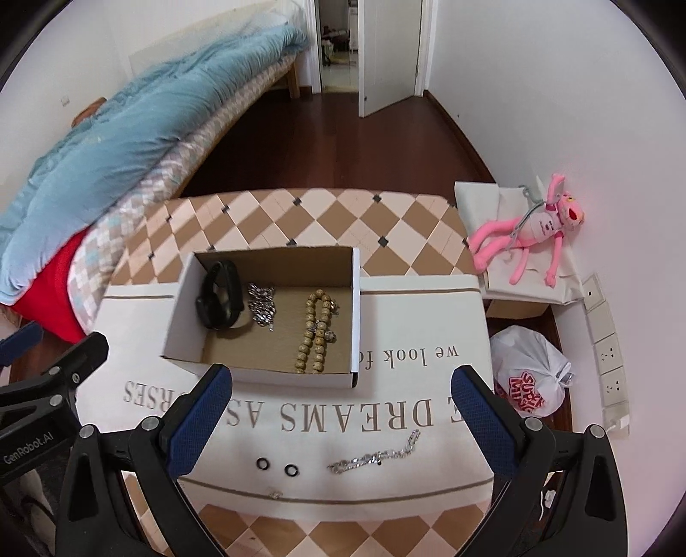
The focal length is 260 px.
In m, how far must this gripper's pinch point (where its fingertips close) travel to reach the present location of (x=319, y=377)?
0.078

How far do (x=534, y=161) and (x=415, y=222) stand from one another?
752 mm

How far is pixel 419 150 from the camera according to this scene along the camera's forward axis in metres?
1.249

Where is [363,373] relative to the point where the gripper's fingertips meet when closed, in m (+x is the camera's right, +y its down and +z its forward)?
(0.022, 0.046, 0.129)

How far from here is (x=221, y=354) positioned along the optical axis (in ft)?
0.881

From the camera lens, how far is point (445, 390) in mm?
244

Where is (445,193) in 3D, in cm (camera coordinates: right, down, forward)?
(47.0, -44.4, 106.8)

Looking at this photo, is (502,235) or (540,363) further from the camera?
(502,235)

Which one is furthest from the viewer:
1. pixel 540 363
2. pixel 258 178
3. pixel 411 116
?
pixel 411 116

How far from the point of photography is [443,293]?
301 mm

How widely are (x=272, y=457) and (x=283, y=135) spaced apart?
161.6cm

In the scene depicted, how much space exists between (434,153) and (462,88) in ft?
1.626

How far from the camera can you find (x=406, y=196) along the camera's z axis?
38.4cm

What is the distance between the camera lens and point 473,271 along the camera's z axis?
1.035 ft

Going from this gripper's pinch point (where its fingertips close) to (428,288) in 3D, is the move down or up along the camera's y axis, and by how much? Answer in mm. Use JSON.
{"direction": "up", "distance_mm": 41}

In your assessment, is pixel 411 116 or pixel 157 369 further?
pixel 411 116

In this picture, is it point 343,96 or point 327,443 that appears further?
point 343,96

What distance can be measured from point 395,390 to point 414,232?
211mm

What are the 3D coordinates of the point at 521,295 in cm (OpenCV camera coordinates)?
(46.6, 1.1, 56.8)

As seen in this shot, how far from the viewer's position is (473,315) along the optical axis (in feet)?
0.936

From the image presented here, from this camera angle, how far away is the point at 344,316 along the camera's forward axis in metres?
0.287

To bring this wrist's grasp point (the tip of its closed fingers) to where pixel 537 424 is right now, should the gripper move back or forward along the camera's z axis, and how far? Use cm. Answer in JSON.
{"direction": "back", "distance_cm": 7.0}

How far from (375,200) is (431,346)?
9.06 inches

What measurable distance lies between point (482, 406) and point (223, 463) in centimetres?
25.5

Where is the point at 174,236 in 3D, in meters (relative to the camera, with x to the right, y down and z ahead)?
(-0.272, -0.091, 0.365)

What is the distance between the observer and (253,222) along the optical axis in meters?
0.367

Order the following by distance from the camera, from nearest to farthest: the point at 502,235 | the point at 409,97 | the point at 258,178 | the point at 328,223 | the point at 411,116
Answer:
the point at 328,223 < the point at 502,235 < the point at 258,178 < the point at 411,116 < the point at 409,97
